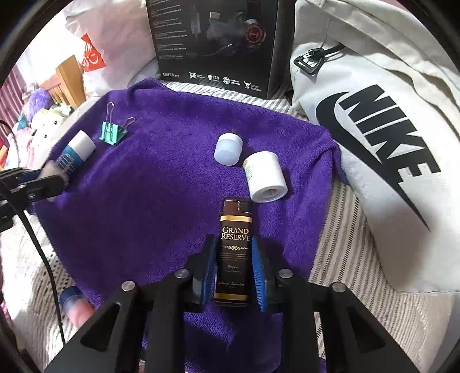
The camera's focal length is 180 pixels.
If you swept your eyes up from the bottom edge of the picture, which of the roll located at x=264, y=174 or the brown Grand Reserve lighter would you come to first?
The brown Grand Reserve lighter
Cropping in from just one edge, from which edge, bottom or top, would the brown Grand Reserve lighter survive longer than the roll?
Top
